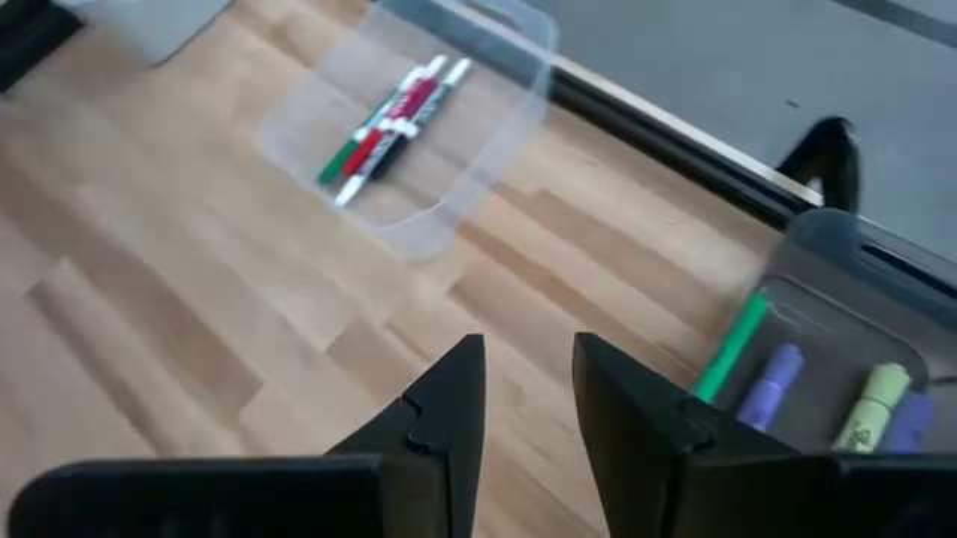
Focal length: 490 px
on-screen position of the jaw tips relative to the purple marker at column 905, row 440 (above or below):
Above.
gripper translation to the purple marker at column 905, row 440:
23.4 centimeters to the right; 13.8 centimeters down; 13.4 centimeters forward.
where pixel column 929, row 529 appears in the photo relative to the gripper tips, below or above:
Below.
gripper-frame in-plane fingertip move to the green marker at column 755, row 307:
16.4 centimeters to the right; 7.9 centimeters down.
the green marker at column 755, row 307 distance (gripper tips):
26.5 centimeters.
